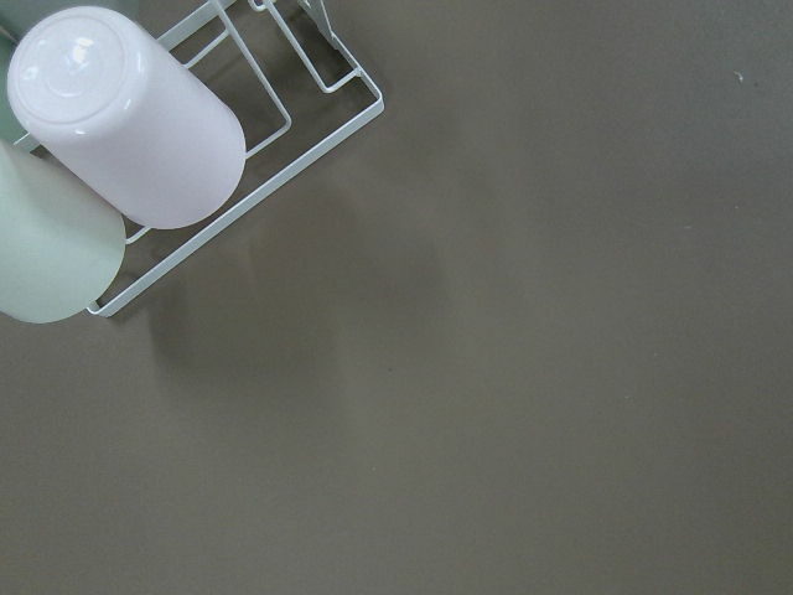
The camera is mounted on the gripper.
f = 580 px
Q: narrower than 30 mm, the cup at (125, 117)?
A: nope
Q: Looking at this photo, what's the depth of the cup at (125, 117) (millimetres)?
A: 213
